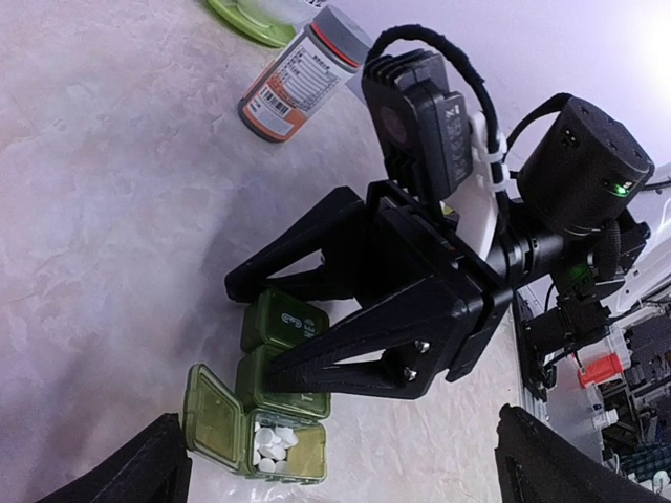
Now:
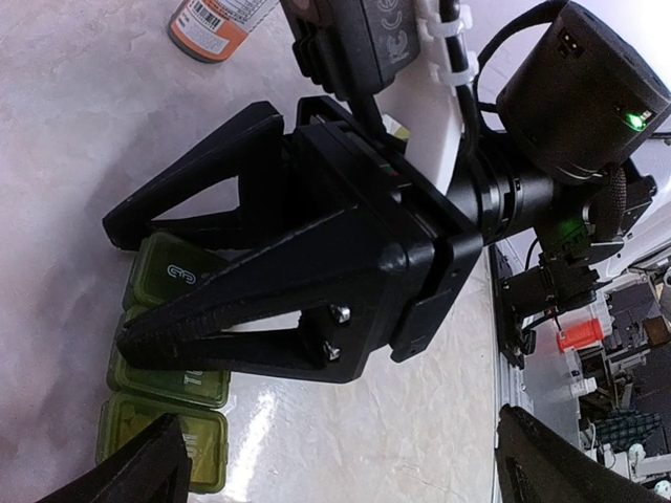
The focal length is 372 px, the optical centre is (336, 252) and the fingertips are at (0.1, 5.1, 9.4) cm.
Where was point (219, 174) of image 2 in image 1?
[317, 245]
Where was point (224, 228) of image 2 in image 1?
[314, 284]
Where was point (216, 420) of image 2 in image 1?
[321, 429]
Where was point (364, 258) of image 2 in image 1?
[442, 310]
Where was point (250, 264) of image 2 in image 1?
[365, 316]
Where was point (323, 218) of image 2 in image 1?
[411, 284]
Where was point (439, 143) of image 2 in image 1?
[482, 226]
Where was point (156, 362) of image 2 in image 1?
[288, 386]
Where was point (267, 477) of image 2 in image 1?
[349, 481]
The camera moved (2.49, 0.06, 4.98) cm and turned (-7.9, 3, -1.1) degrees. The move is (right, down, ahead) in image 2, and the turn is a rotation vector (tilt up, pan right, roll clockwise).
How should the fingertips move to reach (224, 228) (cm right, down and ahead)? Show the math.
In image 1: (314, 284)
Lens distortion: small
With the camera's turn undone = (314, 284) rotated by (7.9, -3, 1.1) degrees = (294, 232)
Disparity in x = 294 - 224 = 70 px
Pixels from centre = 294 - 336 = -42 px
Depth = (focal length * move right - pixels from centre * move ahead) / disparity = (372 * 2.49 - (-42) * 4.98) / 70 = (926.28 - (-209.16)) / 70 = 1135.44 / 70 = 16.2 cm
Right of the camera ~ -5.1 cm
Down from the camera ~ -1.1 cm
Offset = (right, down, depth) - fingertips = (-5.1, -1.1, 16.2) - (0.1, 5.1, 9.4) = (-5.2, -6.2, 6.8) cm
Between the fingers? no
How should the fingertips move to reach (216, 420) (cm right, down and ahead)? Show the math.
In image 1: (321, 429)
Lens distortion: too large to triangulate
Depth ~ 11.1 cm
Right of the camera ~ -4.0 cm
Down from the camera ~ 5.6 cm
Offset = (right, down, depth) - fingertips = (-4.0, 5.6, 11.1) - (0.1, 5.1, 9.4) = (-4.1, 0.5, 1.7) cm
Between the fingers? maybe
